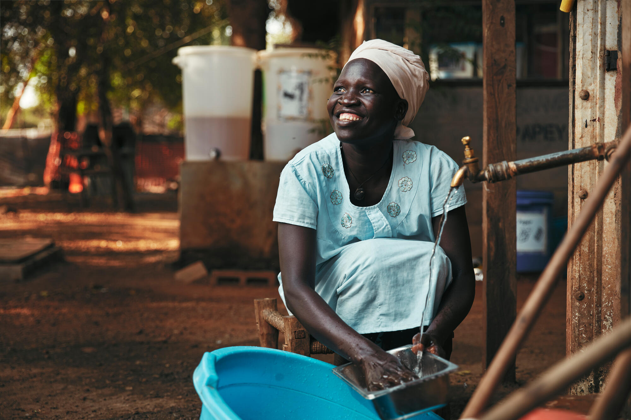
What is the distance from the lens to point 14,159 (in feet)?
57.6

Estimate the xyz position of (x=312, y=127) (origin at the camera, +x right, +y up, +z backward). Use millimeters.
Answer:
(-28, 771, -5332)

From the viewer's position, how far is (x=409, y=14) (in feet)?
18.8

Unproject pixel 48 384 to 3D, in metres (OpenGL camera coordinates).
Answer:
(-1.34, -0.87, -2.87)

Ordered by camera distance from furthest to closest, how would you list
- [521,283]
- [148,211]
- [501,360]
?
1. [148,211]
2. [521,283]
3. [501,360]

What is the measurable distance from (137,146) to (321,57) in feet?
42.5

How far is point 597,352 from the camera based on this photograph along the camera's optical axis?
70cm

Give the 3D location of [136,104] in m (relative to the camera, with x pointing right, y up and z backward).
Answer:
(-6.79, 4.01, -21.64)

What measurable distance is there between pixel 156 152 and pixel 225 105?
12520 millimetres

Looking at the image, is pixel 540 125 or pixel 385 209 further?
pixel 540 125

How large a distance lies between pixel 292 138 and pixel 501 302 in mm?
3161

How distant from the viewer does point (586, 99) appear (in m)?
1.86

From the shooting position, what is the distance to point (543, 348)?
341 centimetres

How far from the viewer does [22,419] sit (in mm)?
2416

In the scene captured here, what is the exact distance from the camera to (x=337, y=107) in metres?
1.82

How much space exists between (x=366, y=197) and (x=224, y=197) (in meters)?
3.68

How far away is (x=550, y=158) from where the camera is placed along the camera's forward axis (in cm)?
129

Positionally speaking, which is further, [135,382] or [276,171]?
[276,171]

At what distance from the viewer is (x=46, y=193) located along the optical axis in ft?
44.9

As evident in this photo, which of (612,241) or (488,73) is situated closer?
(612,241)

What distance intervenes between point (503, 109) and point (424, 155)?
83cm

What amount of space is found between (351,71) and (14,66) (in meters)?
13.0

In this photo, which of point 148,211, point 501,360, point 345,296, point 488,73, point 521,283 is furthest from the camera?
point 148,211
